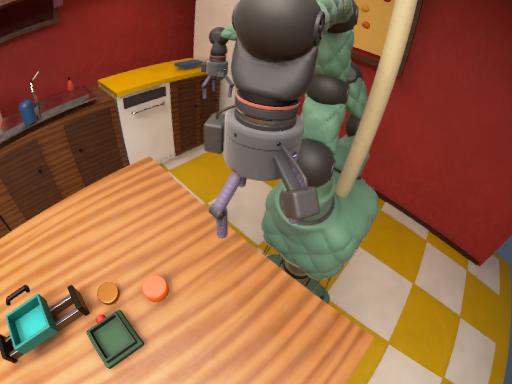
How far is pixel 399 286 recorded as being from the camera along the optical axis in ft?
5.167

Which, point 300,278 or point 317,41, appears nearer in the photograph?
point 317,41

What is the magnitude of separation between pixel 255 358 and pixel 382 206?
7.421ft

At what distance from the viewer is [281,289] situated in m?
0.572

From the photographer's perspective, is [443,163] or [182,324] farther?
[443,163]

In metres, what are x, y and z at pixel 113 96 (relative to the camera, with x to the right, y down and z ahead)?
(-1.148, -0.769, 1.600)

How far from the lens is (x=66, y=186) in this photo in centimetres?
156.2

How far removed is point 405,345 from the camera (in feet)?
3.988

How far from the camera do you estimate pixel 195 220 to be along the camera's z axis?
705 millimetres

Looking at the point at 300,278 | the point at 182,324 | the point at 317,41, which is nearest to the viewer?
the point at 317,41

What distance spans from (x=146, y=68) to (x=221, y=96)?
2.843ft

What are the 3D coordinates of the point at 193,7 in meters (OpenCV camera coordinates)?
(-0.795, -2.347, 2.366)

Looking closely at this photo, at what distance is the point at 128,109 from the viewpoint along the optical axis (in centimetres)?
170.2

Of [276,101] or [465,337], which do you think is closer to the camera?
[276,101]

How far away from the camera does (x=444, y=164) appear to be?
1.717 metres

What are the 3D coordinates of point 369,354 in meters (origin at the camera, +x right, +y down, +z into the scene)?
(0.734, 1.051, 1.189)

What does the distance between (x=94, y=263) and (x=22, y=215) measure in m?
1.630

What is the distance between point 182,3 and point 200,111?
5.029ft

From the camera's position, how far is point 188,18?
2.427 metres

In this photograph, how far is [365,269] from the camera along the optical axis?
1685 millimetres

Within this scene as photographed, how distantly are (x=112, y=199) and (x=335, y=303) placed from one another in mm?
1469

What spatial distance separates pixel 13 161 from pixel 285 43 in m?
1.972

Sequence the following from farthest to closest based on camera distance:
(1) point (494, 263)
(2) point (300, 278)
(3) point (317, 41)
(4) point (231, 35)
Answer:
(1) point (494, 263) > (2) point (300, 278) > (4) point (231, 35) > (3) point (317, 41)
